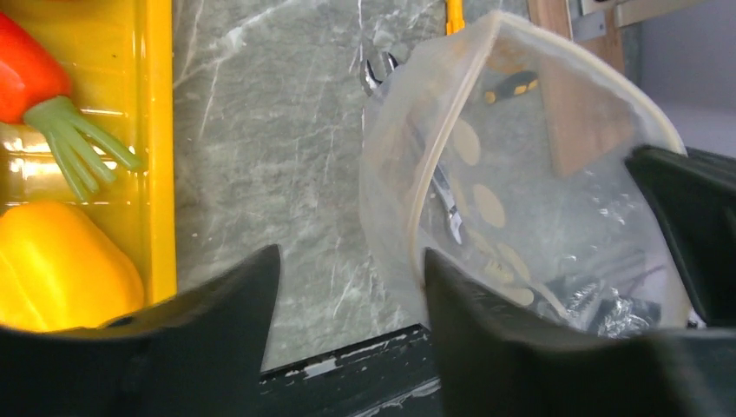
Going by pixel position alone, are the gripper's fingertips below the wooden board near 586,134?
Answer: yes
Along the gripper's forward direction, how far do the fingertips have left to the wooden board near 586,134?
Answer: 47mm
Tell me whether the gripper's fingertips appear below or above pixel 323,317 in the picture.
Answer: above
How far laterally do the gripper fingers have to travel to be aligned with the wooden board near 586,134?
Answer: right: 100mm
